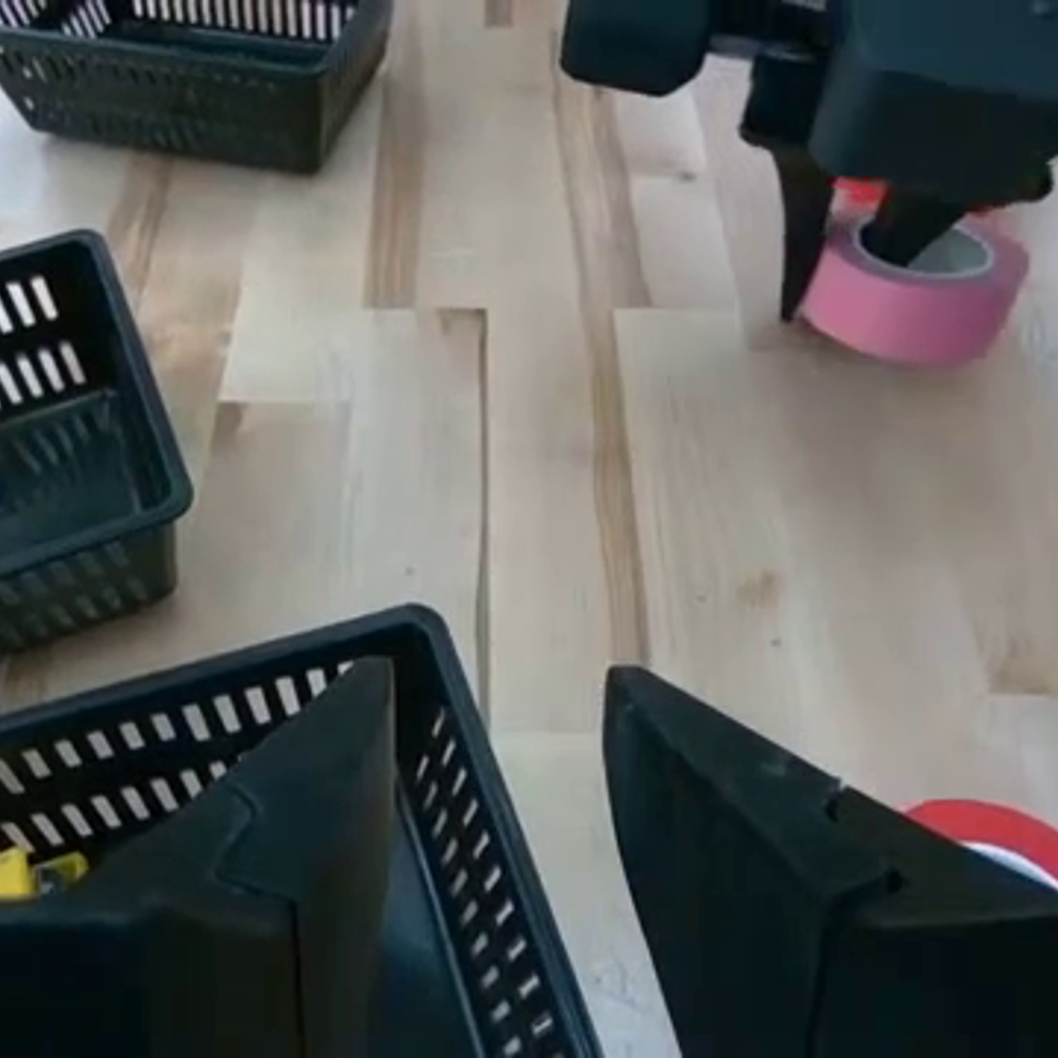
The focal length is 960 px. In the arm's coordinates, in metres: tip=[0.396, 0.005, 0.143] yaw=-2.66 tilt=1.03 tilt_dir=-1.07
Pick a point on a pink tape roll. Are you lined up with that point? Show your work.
Pink tape roll: pixel (906, 292)
Spot straight below the gripper: (481, 974)
Offset right in the image ≈ 0.130 m
Offset up in the image ≈ 0.176 m
Image right, in the arm's axes = (cos(yaw), sin(yaw)) = (cos(-2.66), sin(-2.66)) = (-0.886, -0.463)
Image up, in the arm's axes = (-sin(yaw), cos(yaw)) = (0.463, -0.886)
Move = offset right × image right + offset up × image up = 0.130 × (-0.886, -0.463) + 0.176 × (0.463, -0.886) = (-0.034, -0.216) m
New position = tip + move = (0.396, 0.005) + (-0.034, -0.216) = (0.362, -0.211) m
Distance to move = √((-0.034)² + (-0.216)²) = 0.219 m
Lined up (within 0.02 m)? 0.219 ≥ 0.02, so no
